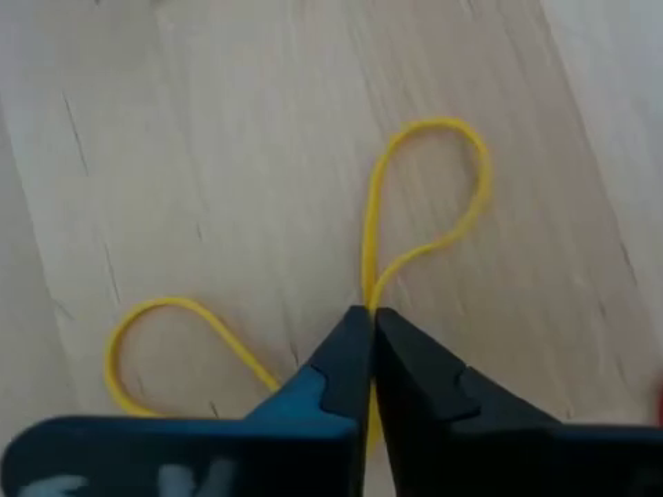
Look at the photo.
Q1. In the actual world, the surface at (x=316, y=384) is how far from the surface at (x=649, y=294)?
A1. around 69 millimetres

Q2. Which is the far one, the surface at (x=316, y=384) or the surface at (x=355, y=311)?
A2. the surface at (x=355, y=311)

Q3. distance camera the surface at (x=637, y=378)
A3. around 88 millimetres

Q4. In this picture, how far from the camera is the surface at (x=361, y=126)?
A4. around 91 millimetres

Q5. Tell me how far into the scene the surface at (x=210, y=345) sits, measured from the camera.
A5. around 93 millimetres

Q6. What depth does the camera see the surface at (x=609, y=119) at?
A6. around 88 millimetres

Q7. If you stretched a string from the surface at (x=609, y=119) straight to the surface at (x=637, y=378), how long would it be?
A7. around 51 millimetres

